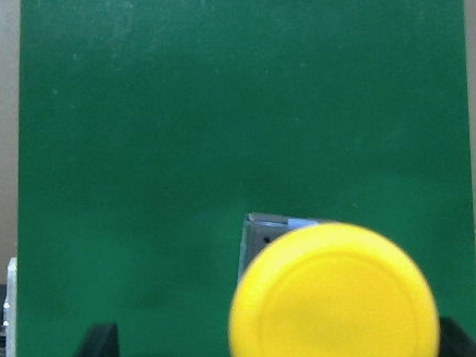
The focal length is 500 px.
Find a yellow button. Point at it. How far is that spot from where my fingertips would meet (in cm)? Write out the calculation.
Where the fingertips would meet: at (269, 332), depth: about 16.0 cm
Yellow button: at (334, 323), depth: about 12.6 cm
Ahead = object depth - fingertip depth = 12.6 - 16.0 = -3.4 cm
Right of the fingertips: about 1.4 cm
Down from the fingertips: about -1.4 cm
Straight-line distance = sqrt(ahead^2 + right^2 + down^2) = sqrt((-3.4)^2 + 1.4^2 + (-1.4)^2) = 3.9 cm
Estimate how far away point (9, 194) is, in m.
0.23
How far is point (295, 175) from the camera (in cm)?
16.2
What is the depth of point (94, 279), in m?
0.16
